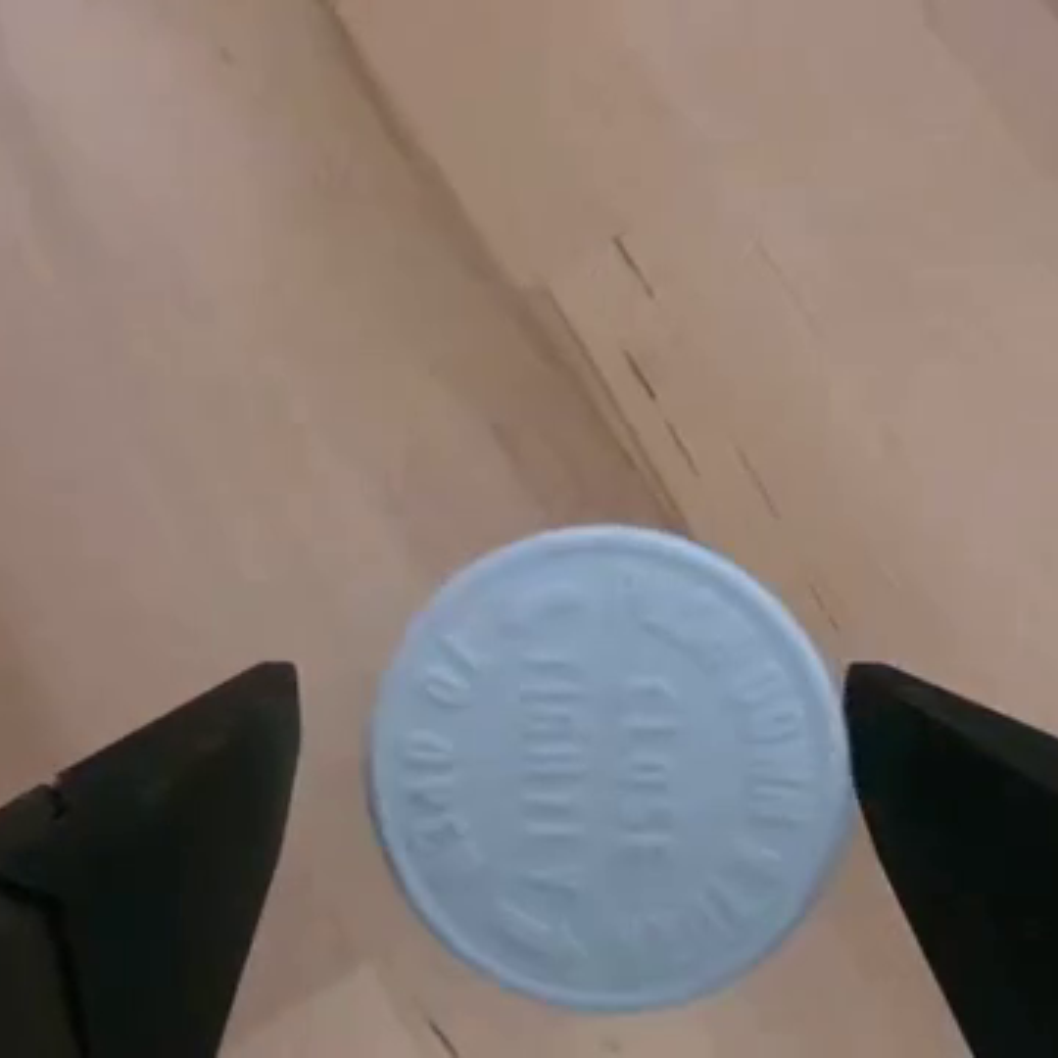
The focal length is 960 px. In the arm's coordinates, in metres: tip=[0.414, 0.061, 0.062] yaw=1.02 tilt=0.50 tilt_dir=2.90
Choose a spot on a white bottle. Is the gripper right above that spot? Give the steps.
White bottle: pixel (609, 771)
Going straight down, the gripper lands at: (583, 694)
Offset right in the picture: about 0.004 m
Offset up in the picture: about -0.006 m
Picture right, in the arm's axes = (cos(yaw), sin(yaw)) = (cos(1.02), sin(1.02)) = (0.523, 0.852)
Picture up, in the arm's axes = (-sin(yaw), cos(yaw)) = (-0.852, 0.523)
Move = offset right * picture right + offset up * picture up = 0.004 * (0.523, 0.852) + (-0.006) * (-0.852, 0.523) = (0.007, 0.000) m
Target = tip + move = (0.414, 0.061) + (0.007, 0.000) = (0.421, 0.061) m
Length of the move = sqrt(0.007^2 + 0.000^2) = 0.007 m
Lined up (within 0.02 m)? 0.007 < 0.02, so yes
